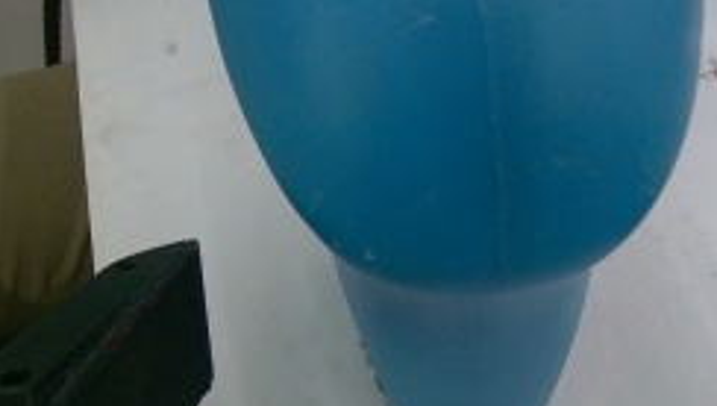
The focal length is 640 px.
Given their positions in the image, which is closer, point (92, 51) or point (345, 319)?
point (345, 319)

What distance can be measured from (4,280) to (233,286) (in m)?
0.275

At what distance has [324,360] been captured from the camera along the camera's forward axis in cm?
20.9

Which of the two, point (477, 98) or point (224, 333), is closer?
point (477, 98)

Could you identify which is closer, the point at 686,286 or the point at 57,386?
the point at 57,386

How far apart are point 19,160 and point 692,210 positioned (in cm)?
40.0

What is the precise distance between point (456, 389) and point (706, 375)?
0.118m

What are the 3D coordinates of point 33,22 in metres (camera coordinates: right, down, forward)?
(-0.570, -0.319, 1.213)

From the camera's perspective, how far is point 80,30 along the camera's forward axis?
0.300 meters

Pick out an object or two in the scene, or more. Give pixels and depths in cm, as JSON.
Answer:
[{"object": "bottle", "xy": [454, 113], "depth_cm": 5.5}]

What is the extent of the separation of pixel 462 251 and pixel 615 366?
15.7cm

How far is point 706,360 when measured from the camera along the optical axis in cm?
18.8

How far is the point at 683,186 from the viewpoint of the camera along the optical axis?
219mm

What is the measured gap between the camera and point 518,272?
61 millimetres

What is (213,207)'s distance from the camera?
0.801ft

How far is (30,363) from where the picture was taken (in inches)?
2.62

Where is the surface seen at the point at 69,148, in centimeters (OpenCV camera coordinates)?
(-18.9, -3.5, 44.6)

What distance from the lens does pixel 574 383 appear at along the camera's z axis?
0.192 meters
